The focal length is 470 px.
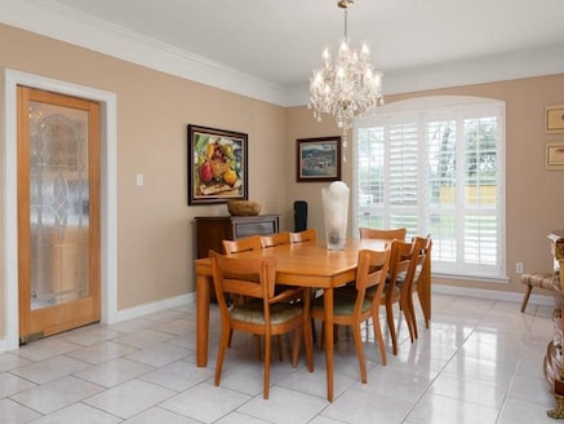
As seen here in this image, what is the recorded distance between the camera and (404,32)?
432cm

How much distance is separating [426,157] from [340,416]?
12.7 ft

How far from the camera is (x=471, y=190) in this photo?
5445mm

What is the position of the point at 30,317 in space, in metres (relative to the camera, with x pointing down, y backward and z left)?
(0.84, -3.70, 2.01)

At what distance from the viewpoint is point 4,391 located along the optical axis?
280 centimetres

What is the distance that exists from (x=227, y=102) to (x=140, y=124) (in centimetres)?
142

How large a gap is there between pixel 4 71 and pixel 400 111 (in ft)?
14.2

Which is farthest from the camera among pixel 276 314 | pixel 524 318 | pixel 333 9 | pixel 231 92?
pixel 231 92

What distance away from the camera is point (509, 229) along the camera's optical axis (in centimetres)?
525

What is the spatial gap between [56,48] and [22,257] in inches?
66.8

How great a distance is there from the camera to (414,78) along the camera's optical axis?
18.6ft

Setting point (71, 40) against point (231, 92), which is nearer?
point (71, 40)

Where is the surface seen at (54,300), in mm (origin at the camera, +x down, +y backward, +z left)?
(740, -3895, 1910)

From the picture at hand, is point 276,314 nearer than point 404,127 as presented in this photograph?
Yes

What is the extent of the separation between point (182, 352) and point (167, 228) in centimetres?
162

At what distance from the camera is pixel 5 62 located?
11.0 feet

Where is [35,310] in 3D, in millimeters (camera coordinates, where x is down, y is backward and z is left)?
(795, -3742, 1992)

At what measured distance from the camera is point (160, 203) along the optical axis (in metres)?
4.72

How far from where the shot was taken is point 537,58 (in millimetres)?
5009

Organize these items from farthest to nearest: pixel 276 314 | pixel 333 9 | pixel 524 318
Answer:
pixel 524 318 > pixel 333 9 > pixel 276 314

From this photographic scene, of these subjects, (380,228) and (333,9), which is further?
(380,228)

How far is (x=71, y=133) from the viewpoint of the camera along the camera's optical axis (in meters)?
3.94

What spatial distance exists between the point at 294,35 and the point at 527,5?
6.41 ft
